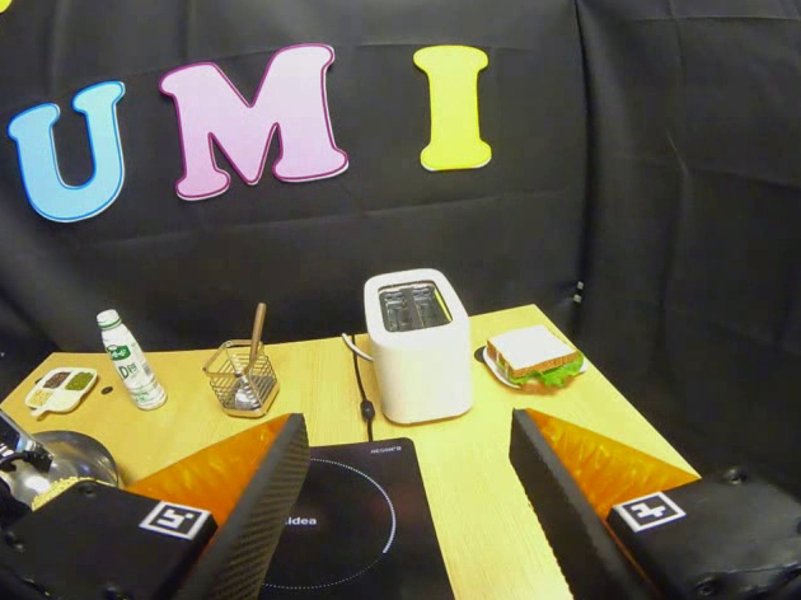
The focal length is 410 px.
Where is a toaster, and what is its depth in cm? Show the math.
Position in the image: (418, 346)
Opposite edges: (371, 350), (471, 342)
Apparent size = √((471 - 371)² + (350 - 342)²) = 100 px
Real size ≈ 12.2 cm
Distance from the camera = focal length × real size / apparent size = 410 × 12.2 / 100 = 50.0 cm
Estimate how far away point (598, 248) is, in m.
1.000
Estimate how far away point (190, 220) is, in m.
0.804
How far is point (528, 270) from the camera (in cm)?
103.4
